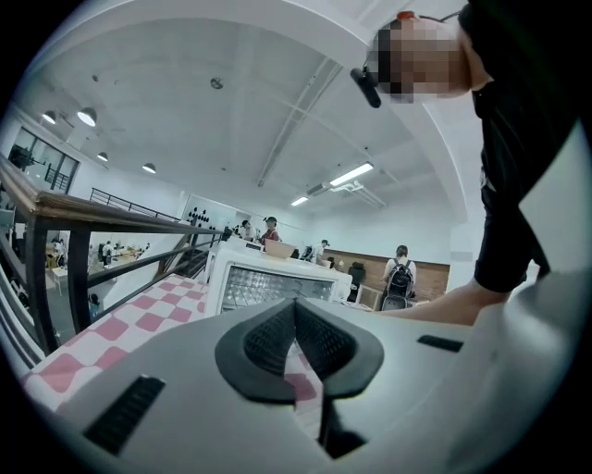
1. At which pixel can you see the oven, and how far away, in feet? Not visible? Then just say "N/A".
269,283, 2 feet
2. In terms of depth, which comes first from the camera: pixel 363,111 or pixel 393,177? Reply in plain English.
Closer: pixel 363,111
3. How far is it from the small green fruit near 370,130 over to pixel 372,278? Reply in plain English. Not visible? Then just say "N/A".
N/A
